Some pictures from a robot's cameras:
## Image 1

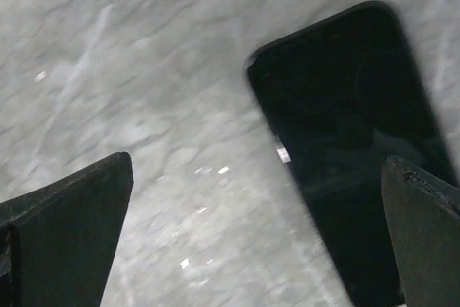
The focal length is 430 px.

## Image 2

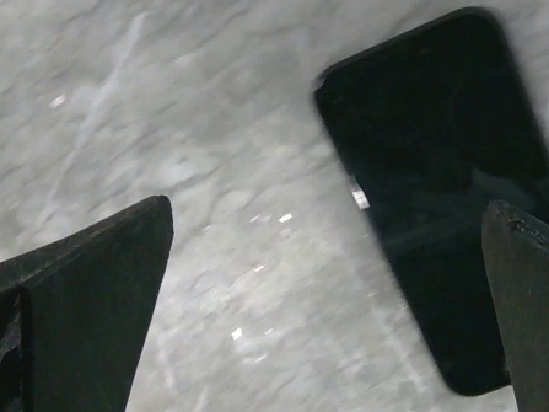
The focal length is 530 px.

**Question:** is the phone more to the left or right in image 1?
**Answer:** right

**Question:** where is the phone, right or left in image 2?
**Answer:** right

